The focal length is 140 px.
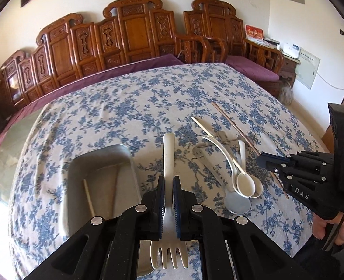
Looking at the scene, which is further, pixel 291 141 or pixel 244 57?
pixel 244 57

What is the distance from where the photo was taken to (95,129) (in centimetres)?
34.0

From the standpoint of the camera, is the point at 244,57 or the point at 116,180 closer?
the point at 116,180

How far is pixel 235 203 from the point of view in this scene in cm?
20.9

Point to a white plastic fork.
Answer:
[169,149]

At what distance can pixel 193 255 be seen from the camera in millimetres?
157

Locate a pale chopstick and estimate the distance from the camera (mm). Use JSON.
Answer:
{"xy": [202, 127], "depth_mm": 325}

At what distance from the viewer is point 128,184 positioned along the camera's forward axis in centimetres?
24.0

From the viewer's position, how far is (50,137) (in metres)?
0.332

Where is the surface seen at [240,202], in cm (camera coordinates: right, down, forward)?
(11.7, 10.5, 20.9)

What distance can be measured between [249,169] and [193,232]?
235 millimetres

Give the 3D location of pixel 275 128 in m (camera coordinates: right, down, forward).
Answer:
(0.293, -0.035, 0.329)

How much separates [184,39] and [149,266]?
3.919ft

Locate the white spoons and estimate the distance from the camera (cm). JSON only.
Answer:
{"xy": [246, 184], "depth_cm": 20.4}

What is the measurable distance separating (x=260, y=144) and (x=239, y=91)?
25.7 cm

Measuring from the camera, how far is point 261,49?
99.4 centimetres

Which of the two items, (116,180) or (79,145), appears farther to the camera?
(79,145)

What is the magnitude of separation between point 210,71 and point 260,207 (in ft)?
1.865

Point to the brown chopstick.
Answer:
(244, 137)

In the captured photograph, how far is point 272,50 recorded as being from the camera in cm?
87.7

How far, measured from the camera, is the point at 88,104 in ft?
1.451

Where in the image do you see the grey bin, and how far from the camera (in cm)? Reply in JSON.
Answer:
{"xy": [95, 165], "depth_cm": 24.8}
